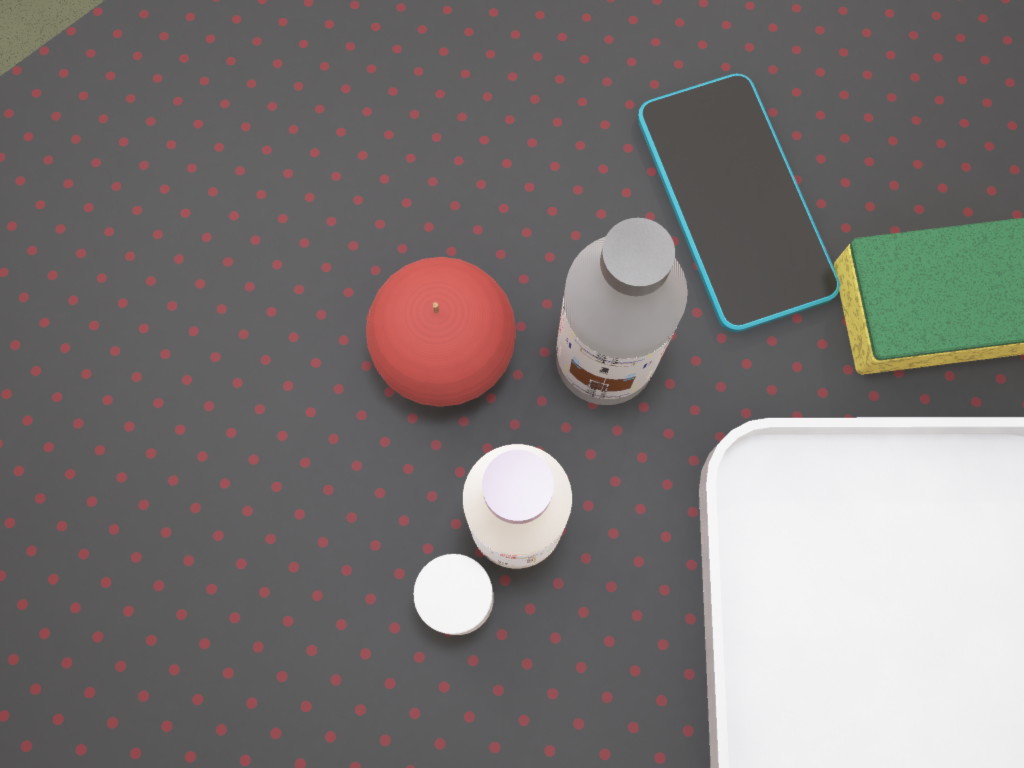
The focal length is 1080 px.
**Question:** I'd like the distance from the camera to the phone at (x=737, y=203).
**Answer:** 616 millimetres, roughly.

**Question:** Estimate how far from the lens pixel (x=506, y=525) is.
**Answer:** The depth is 467 millimetres.

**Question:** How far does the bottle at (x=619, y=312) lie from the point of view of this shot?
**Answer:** I'd estimate 468 millimetres.

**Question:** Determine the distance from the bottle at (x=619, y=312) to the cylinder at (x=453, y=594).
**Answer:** I'd say 166 millimetres.

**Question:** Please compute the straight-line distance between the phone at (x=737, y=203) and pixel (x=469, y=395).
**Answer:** 196 millimetres

